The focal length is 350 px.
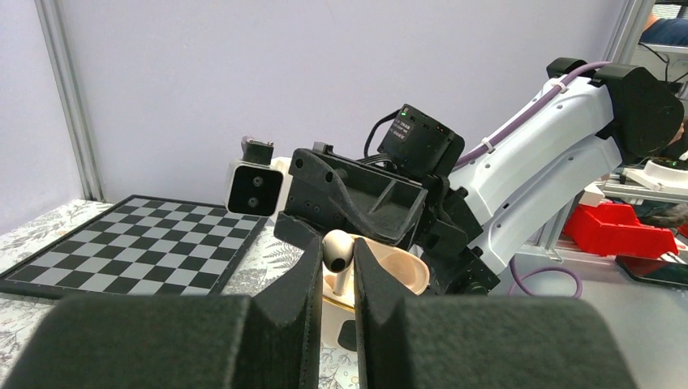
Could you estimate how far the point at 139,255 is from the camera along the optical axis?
22.27 inches

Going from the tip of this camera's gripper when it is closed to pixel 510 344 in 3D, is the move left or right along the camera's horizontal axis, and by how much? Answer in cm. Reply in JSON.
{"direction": "right", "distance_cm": 1.7}

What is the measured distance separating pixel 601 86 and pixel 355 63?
413mm

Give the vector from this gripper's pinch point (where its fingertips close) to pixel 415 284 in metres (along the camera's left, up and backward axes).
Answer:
(-0.036, -0.023, -0.020)

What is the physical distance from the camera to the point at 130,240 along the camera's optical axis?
60.2 centimetres

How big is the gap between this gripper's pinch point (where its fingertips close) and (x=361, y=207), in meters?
0.060

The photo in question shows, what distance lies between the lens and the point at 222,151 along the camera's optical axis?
744 millimetres

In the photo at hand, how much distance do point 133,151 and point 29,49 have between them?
9.51 inches

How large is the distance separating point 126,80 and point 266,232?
424 millimetres

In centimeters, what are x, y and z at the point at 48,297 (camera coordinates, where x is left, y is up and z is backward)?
(41.2, -13.7, -47.8)

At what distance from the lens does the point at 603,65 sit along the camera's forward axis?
1.137 ft

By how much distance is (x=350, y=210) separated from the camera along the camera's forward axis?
0.657 feet

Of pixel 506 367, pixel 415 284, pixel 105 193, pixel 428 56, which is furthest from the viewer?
pixel 105 193

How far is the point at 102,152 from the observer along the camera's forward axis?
77.8 cm

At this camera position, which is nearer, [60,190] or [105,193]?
[60,190]

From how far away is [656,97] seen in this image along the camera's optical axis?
1.128 ft

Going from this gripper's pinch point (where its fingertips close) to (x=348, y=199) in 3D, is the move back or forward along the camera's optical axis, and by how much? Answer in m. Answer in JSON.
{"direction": "forward", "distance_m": 0.059}

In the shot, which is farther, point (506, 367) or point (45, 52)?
point (45, 52)

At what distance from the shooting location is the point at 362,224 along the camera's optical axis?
0.185 metres

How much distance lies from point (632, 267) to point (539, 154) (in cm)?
53.1

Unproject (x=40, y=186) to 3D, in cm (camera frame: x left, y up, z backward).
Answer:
(61.5, 2.3, -69.4)

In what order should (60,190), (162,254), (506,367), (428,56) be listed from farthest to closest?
(60,190), (428,56), (162,254), (506,367)

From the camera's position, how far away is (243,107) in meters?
0.700

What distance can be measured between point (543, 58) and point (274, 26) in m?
0.485

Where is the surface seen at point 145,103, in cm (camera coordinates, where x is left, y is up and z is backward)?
(41.7, 19.8, -72.1)

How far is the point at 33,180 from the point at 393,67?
0.732m

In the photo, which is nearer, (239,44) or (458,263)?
(458,263)
